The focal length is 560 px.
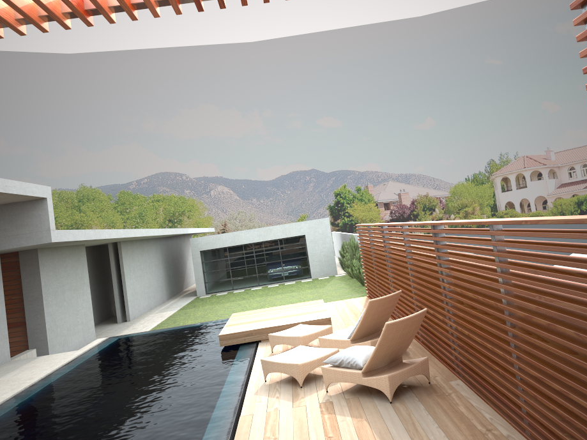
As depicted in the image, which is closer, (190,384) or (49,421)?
(49,421)

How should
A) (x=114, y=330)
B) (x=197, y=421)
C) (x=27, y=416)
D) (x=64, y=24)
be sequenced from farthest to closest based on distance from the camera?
(x=114, y=330) > (x=27, y=416) > (x=197, y=421) > (x=64, y=24)

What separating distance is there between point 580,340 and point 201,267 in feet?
81.1

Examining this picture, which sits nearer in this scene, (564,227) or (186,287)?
(186,287)

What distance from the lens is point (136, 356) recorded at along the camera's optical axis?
35.5 ft

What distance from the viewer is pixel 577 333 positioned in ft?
11.1

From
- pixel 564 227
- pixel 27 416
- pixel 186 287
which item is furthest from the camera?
pixel 564 227

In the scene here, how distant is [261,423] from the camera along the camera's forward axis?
594 centimetres

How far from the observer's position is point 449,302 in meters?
6.21

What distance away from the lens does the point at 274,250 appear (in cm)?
2762

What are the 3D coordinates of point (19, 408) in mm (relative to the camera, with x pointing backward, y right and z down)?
(-8246, -3841, 2629)

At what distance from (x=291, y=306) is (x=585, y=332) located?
913 centimetres

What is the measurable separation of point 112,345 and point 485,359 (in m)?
9.29

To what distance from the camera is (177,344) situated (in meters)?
11.3

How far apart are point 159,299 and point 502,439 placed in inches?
906

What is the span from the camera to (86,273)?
57.7ft

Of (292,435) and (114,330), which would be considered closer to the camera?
(292,435)

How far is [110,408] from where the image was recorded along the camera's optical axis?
7481 millimetres

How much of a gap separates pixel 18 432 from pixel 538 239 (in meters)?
33.8

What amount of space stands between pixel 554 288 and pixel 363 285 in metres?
17.7

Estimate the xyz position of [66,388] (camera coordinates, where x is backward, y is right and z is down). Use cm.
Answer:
(-902, -349, 259)

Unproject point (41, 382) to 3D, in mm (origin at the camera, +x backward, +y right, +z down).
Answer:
(-9797, -4209, 2700)

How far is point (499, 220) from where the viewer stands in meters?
4.43
